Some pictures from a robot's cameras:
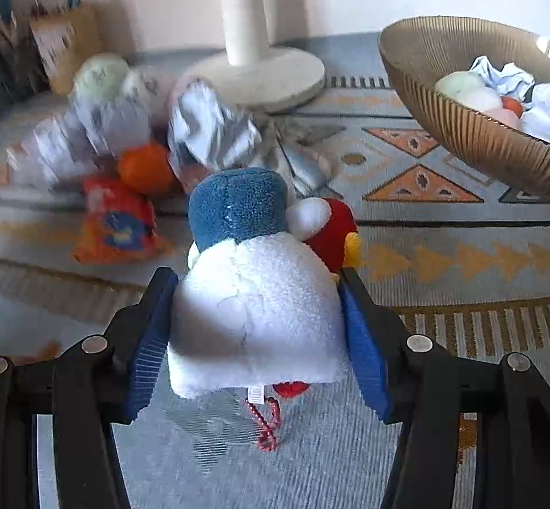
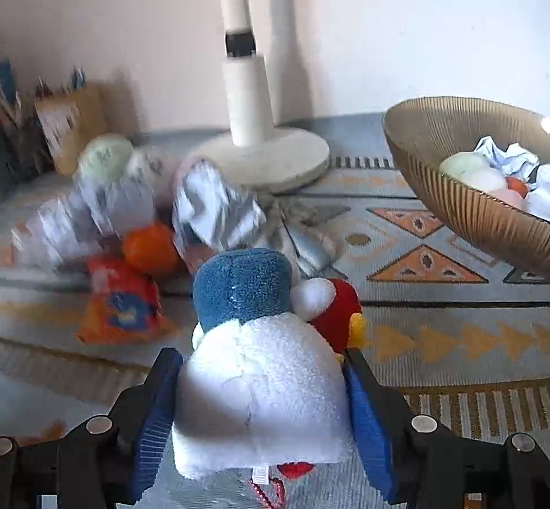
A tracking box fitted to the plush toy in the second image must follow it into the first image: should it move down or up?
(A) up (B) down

(A)

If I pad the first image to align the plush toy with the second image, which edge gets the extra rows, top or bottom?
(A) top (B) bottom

(A)

